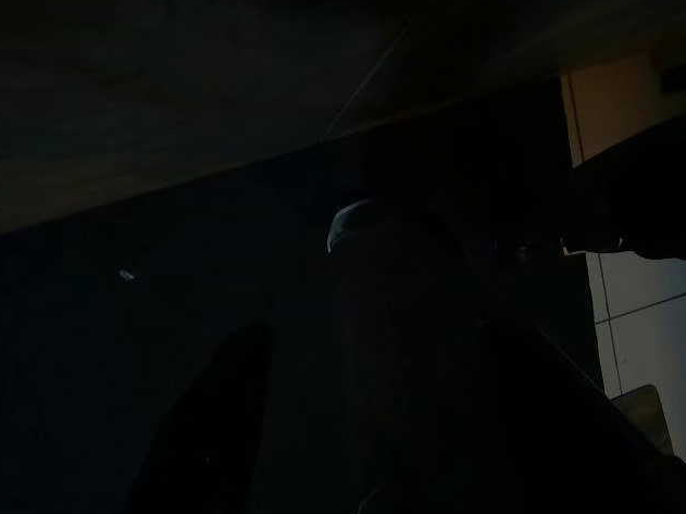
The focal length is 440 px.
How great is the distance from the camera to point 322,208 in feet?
1.942

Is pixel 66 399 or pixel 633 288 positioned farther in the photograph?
pixel 633 288

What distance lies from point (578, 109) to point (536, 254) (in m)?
0.266

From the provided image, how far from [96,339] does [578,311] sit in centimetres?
70.2

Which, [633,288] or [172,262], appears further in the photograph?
[633,288]

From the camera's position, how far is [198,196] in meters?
0.572

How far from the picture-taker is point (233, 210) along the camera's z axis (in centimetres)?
58.0

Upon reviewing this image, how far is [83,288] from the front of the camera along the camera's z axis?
0.575m

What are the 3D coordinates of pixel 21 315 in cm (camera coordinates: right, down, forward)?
(-41.5, 7.6, 57.1)

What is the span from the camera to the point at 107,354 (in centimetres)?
59.1

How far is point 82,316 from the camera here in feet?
1.905

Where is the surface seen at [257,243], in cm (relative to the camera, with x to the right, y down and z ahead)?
(-11.4, -1.7, 59.1)

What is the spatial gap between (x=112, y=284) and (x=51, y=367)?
0.140 metres

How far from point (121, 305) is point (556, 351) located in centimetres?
59.9

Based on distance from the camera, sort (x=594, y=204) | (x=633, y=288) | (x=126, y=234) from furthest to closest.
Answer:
(x=633, y=288)
(x=126, y=234)
(x=594, y=204)

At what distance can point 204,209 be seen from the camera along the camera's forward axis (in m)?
0.576

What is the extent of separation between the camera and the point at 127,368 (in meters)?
0.597

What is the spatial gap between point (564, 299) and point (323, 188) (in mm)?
411

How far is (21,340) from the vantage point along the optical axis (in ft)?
1.890

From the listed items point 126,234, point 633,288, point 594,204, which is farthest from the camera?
point 633,288

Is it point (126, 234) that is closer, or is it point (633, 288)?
point (126, 234)

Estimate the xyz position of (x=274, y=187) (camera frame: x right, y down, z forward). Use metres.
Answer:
(-0.090, -0.091, 0.581)

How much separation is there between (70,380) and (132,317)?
0.120m
